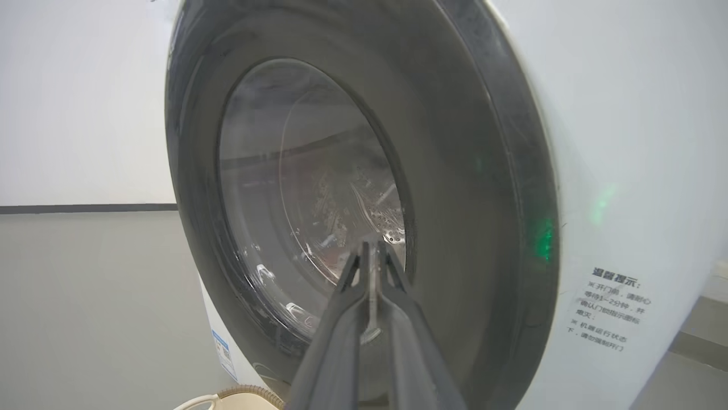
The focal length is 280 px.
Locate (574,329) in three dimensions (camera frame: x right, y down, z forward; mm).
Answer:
(113, 67, 147)

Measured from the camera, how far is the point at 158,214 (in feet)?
4.593

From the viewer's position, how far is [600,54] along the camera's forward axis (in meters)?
0.115

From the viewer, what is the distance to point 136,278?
900 mm

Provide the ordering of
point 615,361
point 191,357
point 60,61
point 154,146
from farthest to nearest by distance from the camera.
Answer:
point 154,146, point 60,61, point 191,357, point 615,361

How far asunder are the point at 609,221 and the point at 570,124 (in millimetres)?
49

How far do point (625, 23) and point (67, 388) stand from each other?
0.943 metres

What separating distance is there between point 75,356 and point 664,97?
1010 mm

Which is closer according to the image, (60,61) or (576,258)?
(576,258)

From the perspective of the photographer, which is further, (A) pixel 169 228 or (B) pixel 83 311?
(A) pixel 169 228

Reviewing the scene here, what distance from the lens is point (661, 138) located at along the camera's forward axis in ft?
0.364

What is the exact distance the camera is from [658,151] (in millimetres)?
113

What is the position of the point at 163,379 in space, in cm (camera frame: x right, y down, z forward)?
(-42.8, 36.8, 57.3)

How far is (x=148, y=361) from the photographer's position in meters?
0.610

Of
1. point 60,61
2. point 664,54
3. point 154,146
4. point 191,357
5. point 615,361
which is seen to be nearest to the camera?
point 664,54

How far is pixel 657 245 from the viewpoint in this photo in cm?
12.0

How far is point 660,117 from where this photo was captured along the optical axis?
0.359ft

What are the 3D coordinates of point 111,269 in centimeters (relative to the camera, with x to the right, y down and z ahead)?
(-88.3, 21.8, 93.9)

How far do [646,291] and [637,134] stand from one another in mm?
73

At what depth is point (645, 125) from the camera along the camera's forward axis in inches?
4.44

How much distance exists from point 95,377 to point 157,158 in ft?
3.309

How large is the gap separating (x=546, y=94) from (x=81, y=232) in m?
1.660

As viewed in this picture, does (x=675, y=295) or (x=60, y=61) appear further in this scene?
(x=60, y=61)
